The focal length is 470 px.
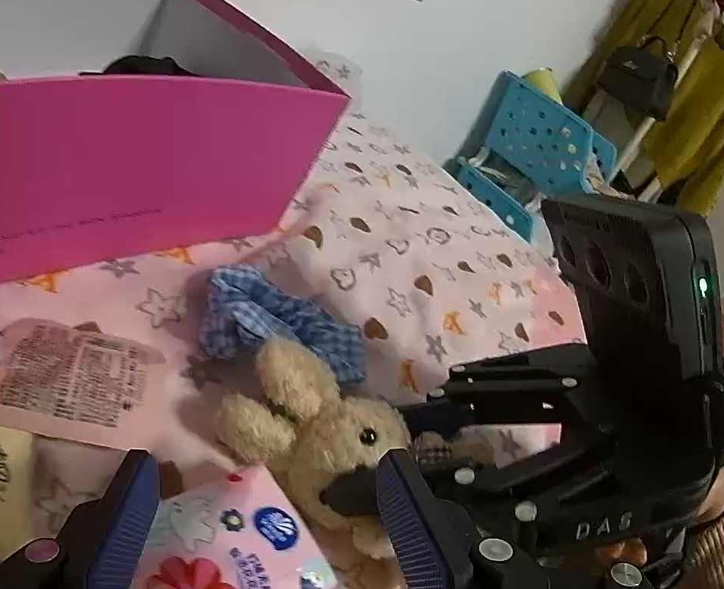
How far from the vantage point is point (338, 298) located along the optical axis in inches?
10.95

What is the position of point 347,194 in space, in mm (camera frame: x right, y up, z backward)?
(-10, 79, -371)

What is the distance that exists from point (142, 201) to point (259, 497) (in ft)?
0.476

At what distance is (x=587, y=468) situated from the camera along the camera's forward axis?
14.9 centimetres

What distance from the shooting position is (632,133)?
3.297 ft

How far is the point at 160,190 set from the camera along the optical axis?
0.205 meters

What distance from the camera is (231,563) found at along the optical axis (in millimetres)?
123

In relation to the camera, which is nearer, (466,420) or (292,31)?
(466,420)

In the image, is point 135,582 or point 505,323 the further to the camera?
point 505,323

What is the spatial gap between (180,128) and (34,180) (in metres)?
0.067

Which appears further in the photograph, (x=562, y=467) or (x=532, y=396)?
(x=532, y=396)

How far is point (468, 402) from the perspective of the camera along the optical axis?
20.4cm

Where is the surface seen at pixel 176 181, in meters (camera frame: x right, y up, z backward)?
(-0.086, 0.055, -0.208)

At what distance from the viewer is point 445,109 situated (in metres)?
0.810

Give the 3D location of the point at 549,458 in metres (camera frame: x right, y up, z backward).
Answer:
(0.067, -0.054, -0.148)

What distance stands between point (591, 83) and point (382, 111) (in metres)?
0.743

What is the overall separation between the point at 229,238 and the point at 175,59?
0.191 meters

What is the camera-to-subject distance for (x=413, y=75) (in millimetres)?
684

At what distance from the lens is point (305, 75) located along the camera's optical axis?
0.855 feet

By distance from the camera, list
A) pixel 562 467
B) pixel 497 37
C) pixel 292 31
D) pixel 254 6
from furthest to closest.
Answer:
pixel 497 37 > pixel 292 31 > pixel 254 6 > pixel 562 467

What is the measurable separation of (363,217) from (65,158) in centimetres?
23.7

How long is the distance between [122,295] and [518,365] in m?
0.194

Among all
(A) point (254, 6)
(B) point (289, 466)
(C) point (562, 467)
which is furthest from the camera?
(A) point (254, 6)
